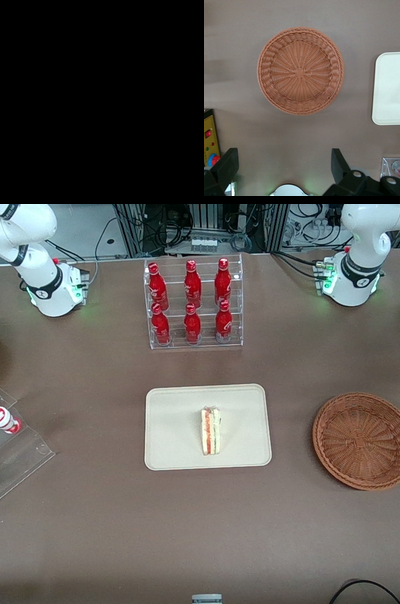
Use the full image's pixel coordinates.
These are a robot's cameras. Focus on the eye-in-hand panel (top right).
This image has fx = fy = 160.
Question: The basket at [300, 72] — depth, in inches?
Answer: approx. 22.6 in

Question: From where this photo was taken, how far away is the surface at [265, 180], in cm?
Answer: approx. 71.1 cm

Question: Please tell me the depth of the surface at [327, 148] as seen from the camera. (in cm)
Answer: approx. 65.3 cm

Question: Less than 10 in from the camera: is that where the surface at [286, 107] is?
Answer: no

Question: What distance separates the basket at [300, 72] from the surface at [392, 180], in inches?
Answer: approx. 19.8 in

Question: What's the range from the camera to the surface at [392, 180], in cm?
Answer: approx. 9.6 cm

